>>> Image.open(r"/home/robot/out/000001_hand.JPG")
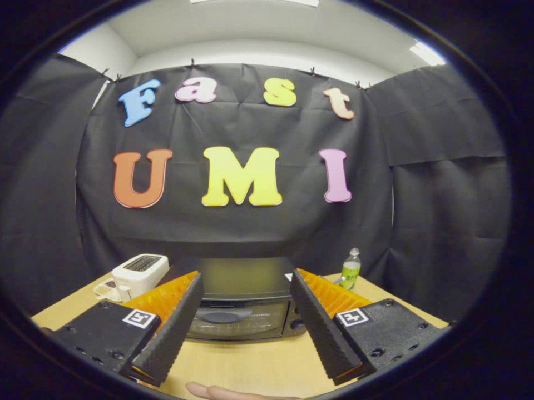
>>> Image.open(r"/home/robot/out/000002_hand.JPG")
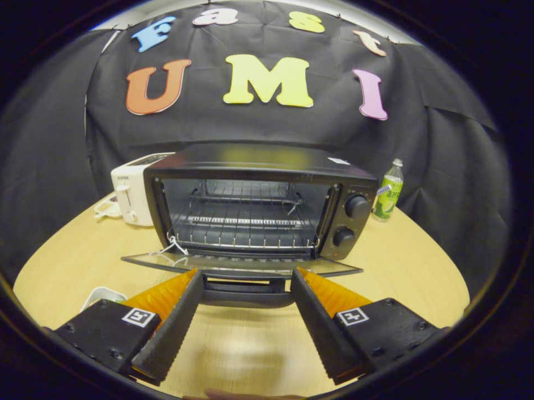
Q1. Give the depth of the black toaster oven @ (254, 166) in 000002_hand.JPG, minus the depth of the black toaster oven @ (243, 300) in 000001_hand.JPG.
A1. -0.050 meters

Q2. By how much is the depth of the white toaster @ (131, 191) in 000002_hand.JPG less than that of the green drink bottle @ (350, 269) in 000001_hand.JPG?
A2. 0.174 meters

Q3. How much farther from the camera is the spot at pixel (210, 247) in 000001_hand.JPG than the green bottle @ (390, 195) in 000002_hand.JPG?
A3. 0.284 meters

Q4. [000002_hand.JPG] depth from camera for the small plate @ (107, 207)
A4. 0.388 meters

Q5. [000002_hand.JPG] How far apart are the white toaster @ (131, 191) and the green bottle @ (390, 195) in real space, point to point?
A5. 0.628 meters

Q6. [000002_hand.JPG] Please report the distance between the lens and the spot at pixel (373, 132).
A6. 0.658 meters

